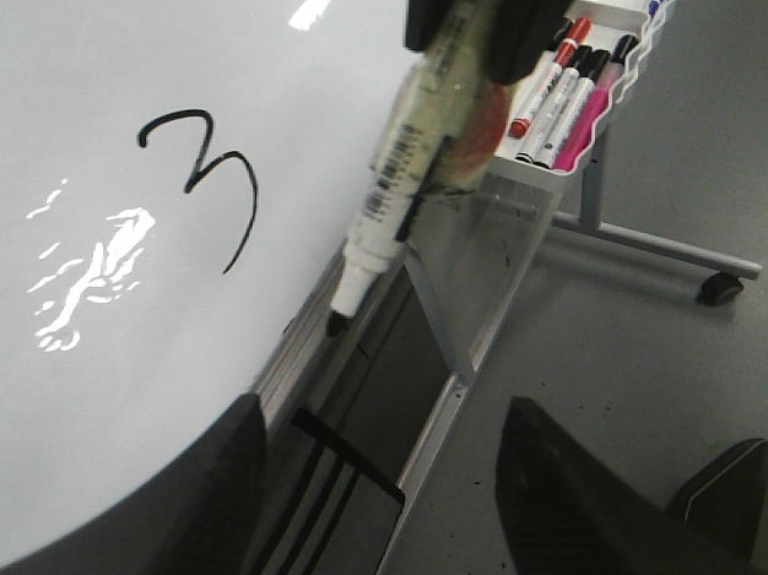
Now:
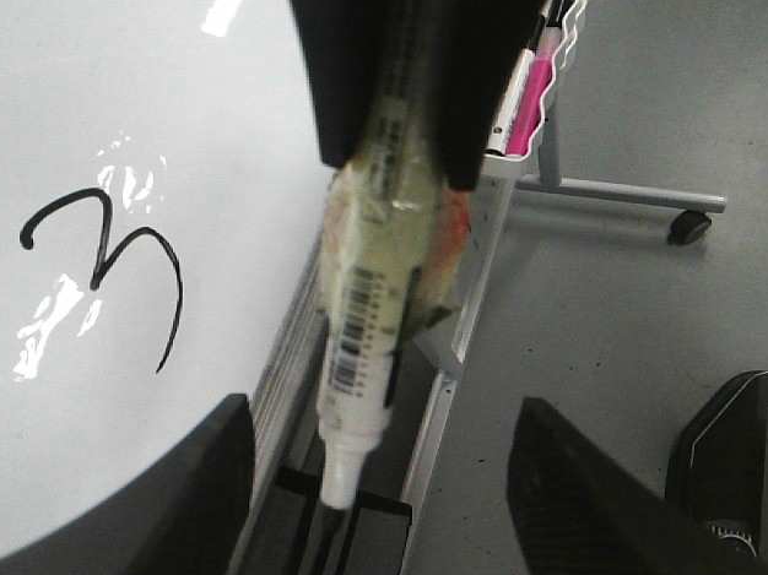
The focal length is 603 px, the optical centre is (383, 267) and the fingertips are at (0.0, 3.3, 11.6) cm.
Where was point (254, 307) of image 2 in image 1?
[312, 239]
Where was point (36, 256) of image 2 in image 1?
[146, 155]
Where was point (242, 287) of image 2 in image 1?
[305, 220]
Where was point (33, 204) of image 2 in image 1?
[153, 112]
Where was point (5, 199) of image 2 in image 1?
[132, 104]
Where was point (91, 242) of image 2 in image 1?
[191, 153]
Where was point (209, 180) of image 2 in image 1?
[295, 124]
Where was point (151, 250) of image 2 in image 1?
[237, 172]
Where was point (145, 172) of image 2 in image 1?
[245, 106]
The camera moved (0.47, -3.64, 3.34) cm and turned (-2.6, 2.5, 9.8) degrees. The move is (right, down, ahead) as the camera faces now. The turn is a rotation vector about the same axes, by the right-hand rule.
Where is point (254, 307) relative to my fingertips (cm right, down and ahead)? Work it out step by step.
Match in image 1: (312, 239)
Lens distortion: small
With the camera's turn undone = (312, 239) rotated by (2.6, -2.5, -9.8) degrees = (279, 226)
Shift in y = 226 − 307 = -81 px
Pixels from centre = 226 − 267 = -41 px
Depth = (focal length × move down − pixels from centre × move ahead) / shift = (603 × (-3.64) − (-41) × 3.34) / (-81) = (-2194.92 − (-136.94)) / (-81) = -2057.98 / (-81) = 25.4 cm
Right of the camera = (x − centre x) × depth / focal length = (254 − 383) × 25.4 / 603 = -5.4 cm
Down from the camera = (y − centre y) × depth / focal length = (307 − 267) × 25.4 / 603 = 1.7 cm
Offset = (right, down, depth) − fingertips = (-5.4, 1.7, 25.4) − (0.0, 3.3, 11.6) = (-5.4, -1.6, 13.8) cm
Would closing now pinch that exact spot? no
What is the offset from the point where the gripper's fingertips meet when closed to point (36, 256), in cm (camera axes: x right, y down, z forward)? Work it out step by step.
Match in image 1: (146, 155)
Lens distortion: small
With the camera's turn undone = (146, 155) rotated by (2.6, -2.5, -9.8) degrees = (95, 170)
Shift in y = 170 − 256 = -86 px
Pixels from centre = 170 − 267 = -97 px
Depth = (focal length × move down − pixels from centre × move ahead) / shift = (603 × (-3.64) − (-97) × 3.34) / (-86) = (-2194.92 − (-323.98)) / (-86) = -1870.94 / (-86) = 21.8 cm
Right of the camera ≈ -12.4 cm
Down from the camera ≈ -0.4 cm
Offset = (right, down, depth) − fingertips = (-12.4, -0.4, 21.8) − (0.0, 3.3, 11.6) = (-12.4, -3.7, 10.2) cm
Would closing now pinch that exact spot? no
